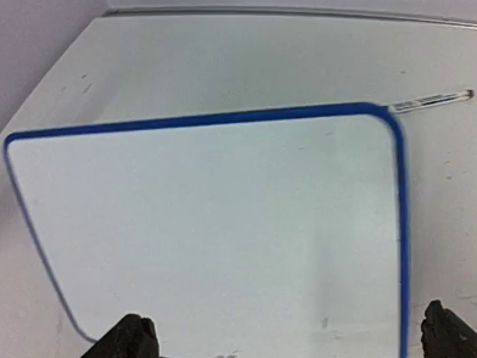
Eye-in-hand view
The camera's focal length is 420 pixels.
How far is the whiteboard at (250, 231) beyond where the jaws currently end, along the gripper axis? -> approx. 5.2 inches
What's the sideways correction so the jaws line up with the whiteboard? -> 0.9 inches to the left
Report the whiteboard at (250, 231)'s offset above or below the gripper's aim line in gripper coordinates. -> 3.1 inches down
